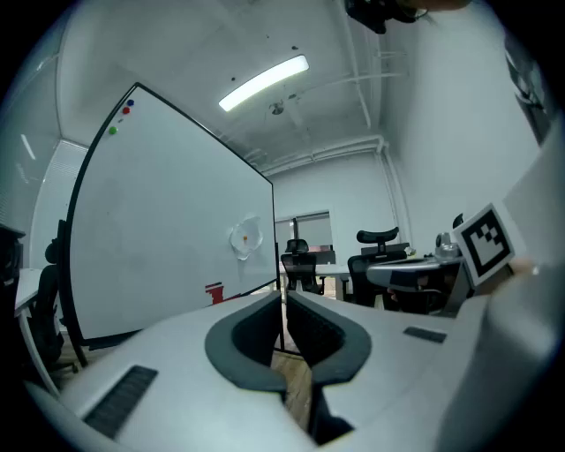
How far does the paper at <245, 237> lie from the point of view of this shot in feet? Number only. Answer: 2.7
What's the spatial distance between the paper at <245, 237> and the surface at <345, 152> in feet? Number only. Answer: 8.5
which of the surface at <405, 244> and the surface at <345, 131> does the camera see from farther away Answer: surface at <345, 131>
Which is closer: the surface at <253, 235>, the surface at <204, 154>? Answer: surface at <204, 154>
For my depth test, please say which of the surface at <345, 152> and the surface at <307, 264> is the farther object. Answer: surface at <345, 152>
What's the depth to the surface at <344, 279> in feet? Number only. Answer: 4.4
